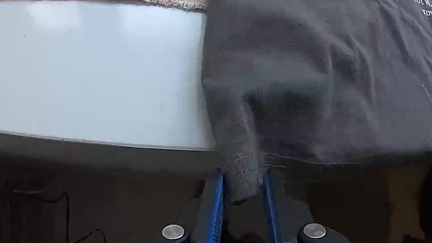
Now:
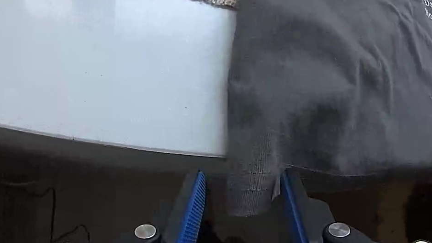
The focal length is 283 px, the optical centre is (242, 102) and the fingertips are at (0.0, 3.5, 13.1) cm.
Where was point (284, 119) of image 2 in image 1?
[257, 112]
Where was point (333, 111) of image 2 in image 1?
[306, 102]
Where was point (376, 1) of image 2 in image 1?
out of view
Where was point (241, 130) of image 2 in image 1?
[216, 125]
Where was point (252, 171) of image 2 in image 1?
[233, 163]
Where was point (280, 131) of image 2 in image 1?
[255, 125]
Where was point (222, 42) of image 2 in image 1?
[195, 44]
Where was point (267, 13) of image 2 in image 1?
[237, 13]
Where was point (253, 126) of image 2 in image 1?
[226, 120]
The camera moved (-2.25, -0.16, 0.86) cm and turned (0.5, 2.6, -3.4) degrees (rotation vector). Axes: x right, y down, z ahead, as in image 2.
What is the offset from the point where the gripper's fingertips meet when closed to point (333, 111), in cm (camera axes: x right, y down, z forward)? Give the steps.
Match in image 1: (306, 102)
Lens distortion: small
With the camera's turn undone = (306, 102) rotated by (-0.5, -2.6, 3.4) degrees = (292, 108)
Shift in x = 292 − 333 = -41 px
Pixels from centre = 292 − 242 = 50 px
Depth = (focal length × move right − pixels from centre × move ahead) ÷ shift = (283 × (-2.25) − 50 × 0.86) ÷ (-41) = (-636.75 − 43) ÷ (-41) = -679.75 ÷ (-41) = 16.6 cm
Right of the camera ≈ 5.5 cm
Down from the camera ≈ 0.6 cm
From the fingertips = (right, down, depth) − fingertips = (5.5, 0.6, 16.6) − (0.0, 3.5, 13.1) = (5.5, -2.9, 3.5) cm
Would the fingertips close on that exact spot? no
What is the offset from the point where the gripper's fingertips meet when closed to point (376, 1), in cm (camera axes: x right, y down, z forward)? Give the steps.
Match in image 1: out of view, so can't triangulate
Estimated depth ≈ 20.5 cm
Right of the camera ≈ 11.0 cm
Down from the camera ≈ -8.4 cm
From the fingertips = (right, down, depth) − fingertips = (11.0, -8.4, 20.5) − (0.0, 3.5, 13.1) = (11.0, -11.9, 7.4) cm
Would the fingertips close on that exact spot? no
